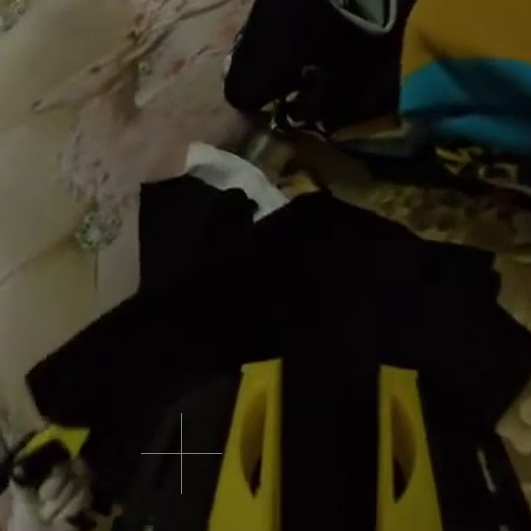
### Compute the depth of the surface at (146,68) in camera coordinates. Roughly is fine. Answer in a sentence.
Along the camera's viewing axis, the surface at (146,68) is 0.90 m out.

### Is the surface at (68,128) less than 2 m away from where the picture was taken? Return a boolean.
true

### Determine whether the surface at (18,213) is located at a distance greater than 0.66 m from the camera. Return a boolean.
true

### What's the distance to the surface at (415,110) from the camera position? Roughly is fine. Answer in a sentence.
The surface at (415,110) is at a depth of 0.32 m.

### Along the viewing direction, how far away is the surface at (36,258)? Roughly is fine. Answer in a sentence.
Looking through the camera, the surface at (36,258) is about 0.96 m away.

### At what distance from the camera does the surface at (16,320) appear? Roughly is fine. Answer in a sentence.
The surface at (16,320) is at a depth of 0.98 m.

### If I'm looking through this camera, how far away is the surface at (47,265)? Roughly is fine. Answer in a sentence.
From the viewpoint of this photo, the surface at (47,265) is 0.97 m away.

